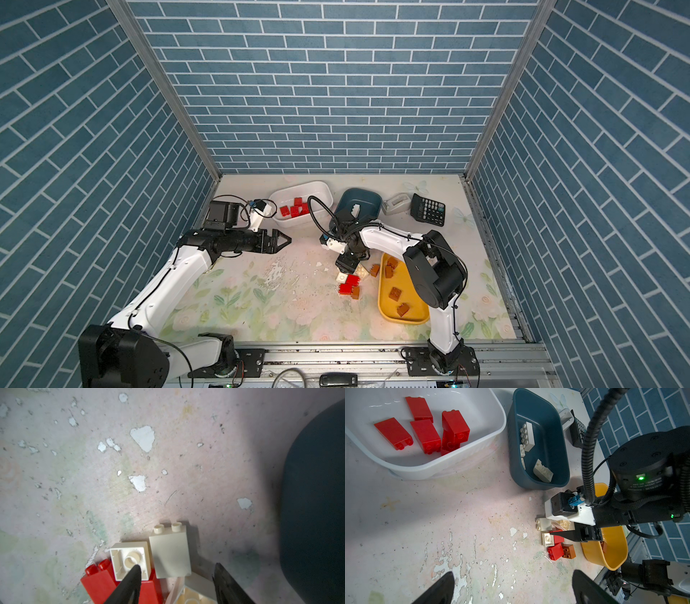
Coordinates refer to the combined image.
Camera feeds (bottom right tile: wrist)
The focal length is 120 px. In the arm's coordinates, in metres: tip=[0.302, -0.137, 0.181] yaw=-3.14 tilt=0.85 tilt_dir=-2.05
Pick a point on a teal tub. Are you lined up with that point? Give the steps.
Teal tub: pixel (548, 443)
Where the gripper would land if lowered vertically: (471, 554)
Gap right in the picture ≈ 0.214 m
Gap up in the picture ≈ 0.309 m
Picture right, in the arm's axes = (cos(yaw), sin(yaw)) = (cos(-3.14), sin(-3.14)) = (-1.000, -0.002)
Picture up, in the arm's axes = (-sin(yaw), cos(yaw)) = (0.002, -1.000)
Move = gap right × picture right + gap up × picture up = 0.214 × (-1.000, -0.002) + 0.309 × (0.002, -1.000) = (-0.213, -0.309) m
Target = tip + move = (0.302, -0.137) + (-0.213, -0.309) = (0.089, -0.446) m
Distance to move = √((-0.213)² + (-0.309)²) = 0.375 m
Lined up (within 0.02 m)? 0.375 ≥ 0.02, so no
